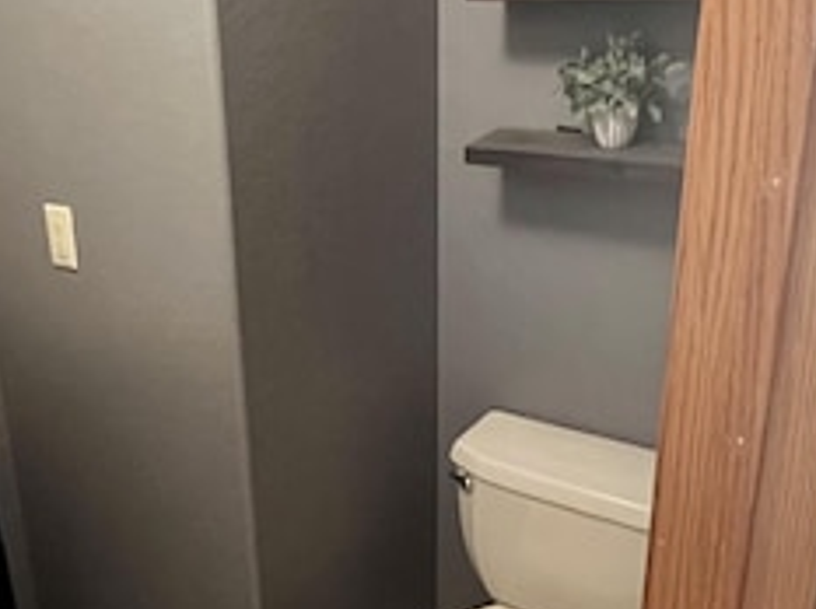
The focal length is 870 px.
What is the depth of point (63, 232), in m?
1.511
